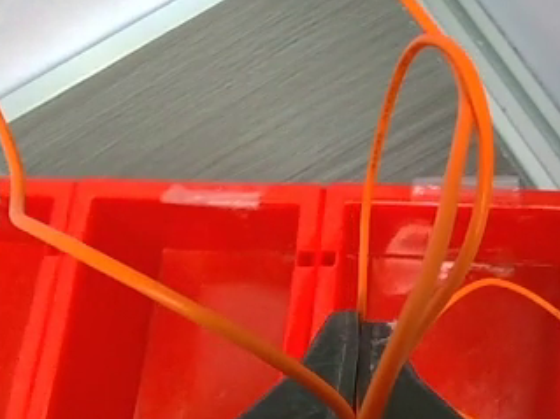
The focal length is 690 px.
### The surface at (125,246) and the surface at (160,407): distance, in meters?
0.087 meters.

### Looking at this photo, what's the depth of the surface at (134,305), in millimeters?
369 millimeters.

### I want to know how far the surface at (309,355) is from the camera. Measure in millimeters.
118 millimeters.

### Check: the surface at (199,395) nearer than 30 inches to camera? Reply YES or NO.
YES.

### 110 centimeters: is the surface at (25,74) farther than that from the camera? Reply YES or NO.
NO.

